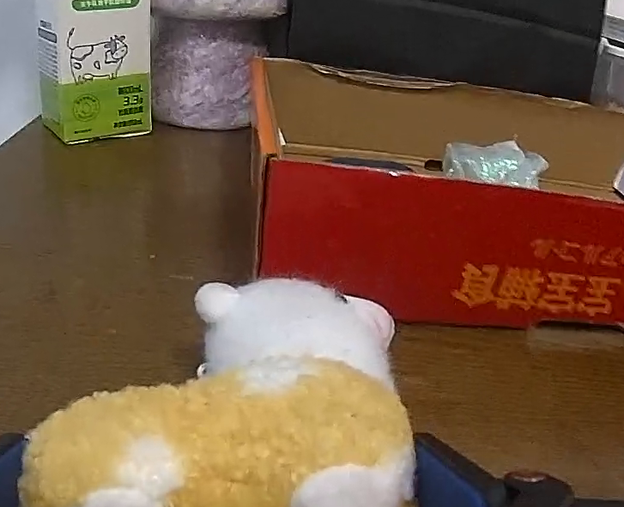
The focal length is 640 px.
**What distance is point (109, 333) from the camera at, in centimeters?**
~25 cm.

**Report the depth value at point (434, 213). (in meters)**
~0.26 m.

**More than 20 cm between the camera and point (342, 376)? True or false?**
False.

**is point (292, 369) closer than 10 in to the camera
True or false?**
True.

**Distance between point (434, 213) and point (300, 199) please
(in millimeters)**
~54 mm.

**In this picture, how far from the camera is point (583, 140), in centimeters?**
~49 cm.

